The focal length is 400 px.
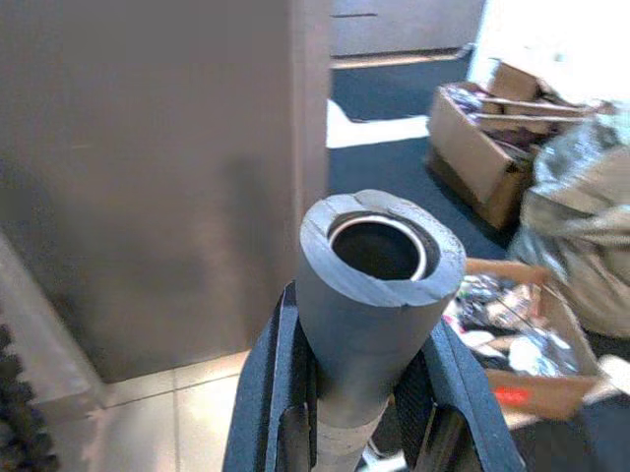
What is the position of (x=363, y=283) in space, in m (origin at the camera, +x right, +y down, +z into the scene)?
(0.008, 0.008, 0.063)

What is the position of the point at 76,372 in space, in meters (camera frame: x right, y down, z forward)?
(-0.504, 0.299, 0.834)

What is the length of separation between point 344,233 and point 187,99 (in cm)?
60.6

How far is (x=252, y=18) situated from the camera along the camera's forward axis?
0.560 meters

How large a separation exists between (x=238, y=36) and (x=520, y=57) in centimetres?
115.9

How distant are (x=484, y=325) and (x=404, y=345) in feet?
3.282

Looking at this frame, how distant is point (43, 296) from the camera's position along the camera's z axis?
29.29 inches

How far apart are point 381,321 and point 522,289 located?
1.100 metres

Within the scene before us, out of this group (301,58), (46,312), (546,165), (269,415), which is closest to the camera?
(269,415)

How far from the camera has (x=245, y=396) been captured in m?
0.071

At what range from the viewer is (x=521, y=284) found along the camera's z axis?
102.5 centimetres

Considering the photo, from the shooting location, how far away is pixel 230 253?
804mm

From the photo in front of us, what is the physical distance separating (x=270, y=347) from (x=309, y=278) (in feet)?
0.068

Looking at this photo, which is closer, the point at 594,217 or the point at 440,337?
the point at 440,337

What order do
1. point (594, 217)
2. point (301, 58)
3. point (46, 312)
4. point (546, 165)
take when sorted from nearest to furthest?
1. point (301, 58)
2. point (46, 312)
3. point (594, 217)
4. point (546, 165)

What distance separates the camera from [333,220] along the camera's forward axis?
2.91 inches

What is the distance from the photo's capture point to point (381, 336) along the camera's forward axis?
0.217ft

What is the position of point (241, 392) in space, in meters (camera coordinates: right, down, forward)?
(-0.013, 0.029, 0.072)

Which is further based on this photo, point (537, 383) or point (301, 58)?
point (537, 383)

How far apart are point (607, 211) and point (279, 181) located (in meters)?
0.730

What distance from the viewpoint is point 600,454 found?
0.844m

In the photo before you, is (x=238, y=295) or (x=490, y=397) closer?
(x=490, y=397)

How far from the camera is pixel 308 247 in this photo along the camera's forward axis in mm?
68
